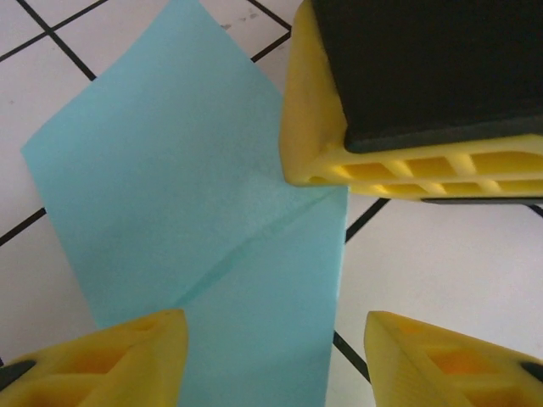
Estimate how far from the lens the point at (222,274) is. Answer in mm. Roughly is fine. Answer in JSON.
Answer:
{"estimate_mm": 135}
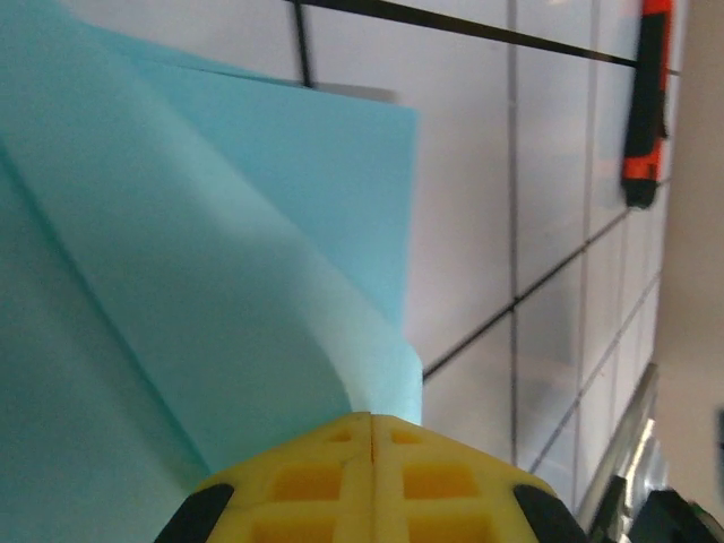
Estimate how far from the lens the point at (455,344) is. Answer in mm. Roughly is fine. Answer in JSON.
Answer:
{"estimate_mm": 151}
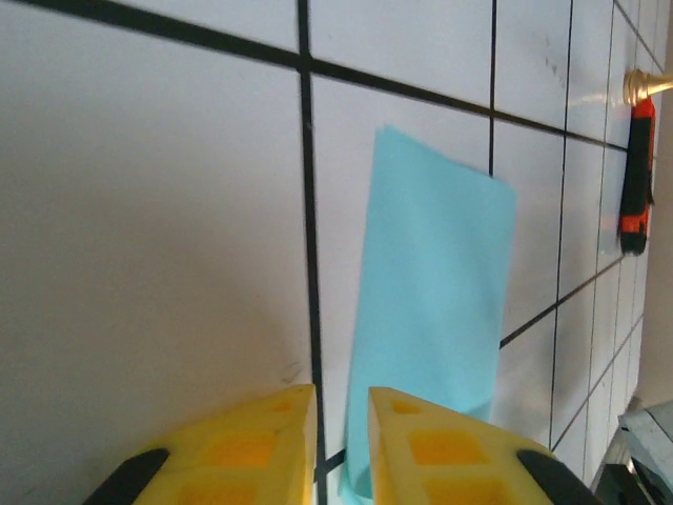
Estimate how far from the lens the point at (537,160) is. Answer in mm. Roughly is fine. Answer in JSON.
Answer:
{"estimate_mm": 206}
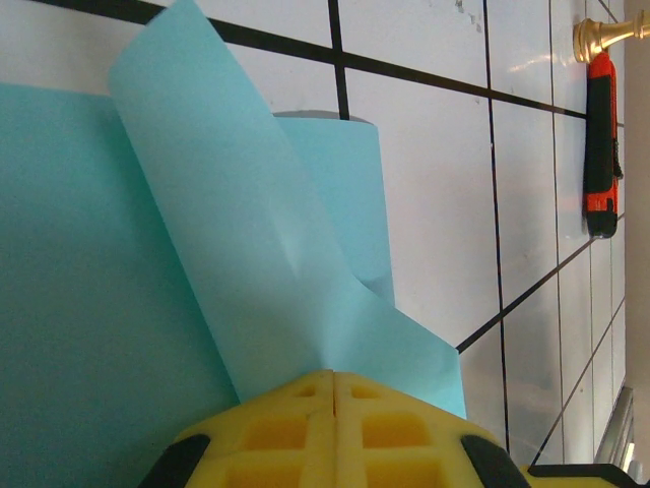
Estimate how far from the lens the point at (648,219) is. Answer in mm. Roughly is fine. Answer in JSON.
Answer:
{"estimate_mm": 491}
